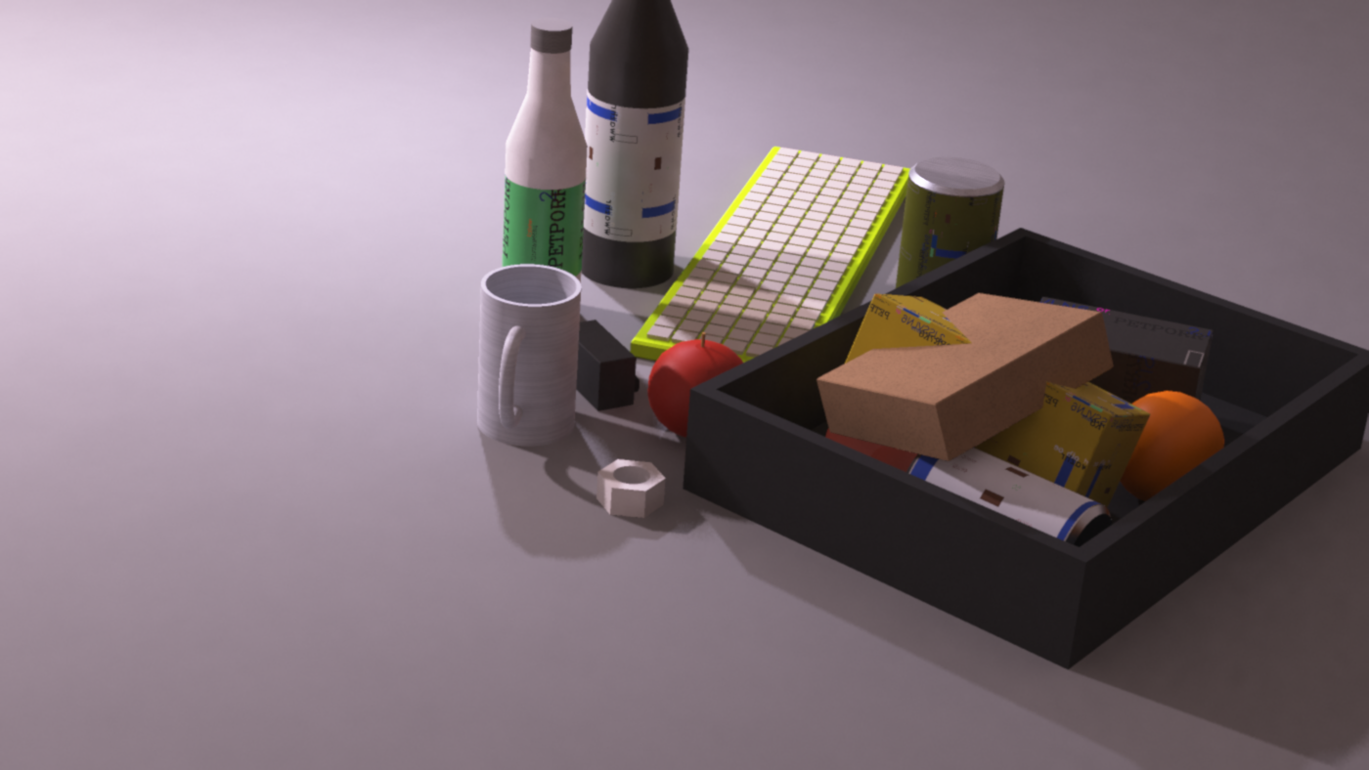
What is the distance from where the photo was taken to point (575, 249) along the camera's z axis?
1.74 m

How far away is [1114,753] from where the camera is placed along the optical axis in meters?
1.32

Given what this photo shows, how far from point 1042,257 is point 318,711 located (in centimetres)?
73.3

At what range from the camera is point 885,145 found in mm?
2154

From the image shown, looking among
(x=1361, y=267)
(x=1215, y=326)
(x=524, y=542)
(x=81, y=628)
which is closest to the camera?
(x=81, y=628)

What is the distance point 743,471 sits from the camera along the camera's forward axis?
4.968 ft

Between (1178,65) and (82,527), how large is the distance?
136.7cm

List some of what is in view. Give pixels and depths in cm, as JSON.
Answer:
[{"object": "keyboard", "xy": [779, 255], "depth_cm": 187.7}, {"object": "box", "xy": [966, 378], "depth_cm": 145.2}]

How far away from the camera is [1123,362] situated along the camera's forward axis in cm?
162.2

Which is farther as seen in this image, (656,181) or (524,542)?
(656,181)

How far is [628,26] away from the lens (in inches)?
68.89

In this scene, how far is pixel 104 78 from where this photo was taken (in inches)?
85.63

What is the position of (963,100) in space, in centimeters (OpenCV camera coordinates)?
(27.2, -27.8, 227.7)

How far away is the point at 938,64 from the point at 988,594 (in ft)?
3.48

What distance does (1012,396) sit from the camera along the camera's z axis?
146.4 centimetres

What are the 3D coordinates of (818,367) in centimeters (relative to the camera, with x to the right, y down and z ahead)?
(9.3, -1.2, 161.6)

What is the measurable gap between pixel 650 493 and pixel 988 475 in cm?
22.2

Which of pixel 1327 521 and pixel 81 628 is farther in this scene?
pixel 1327 521
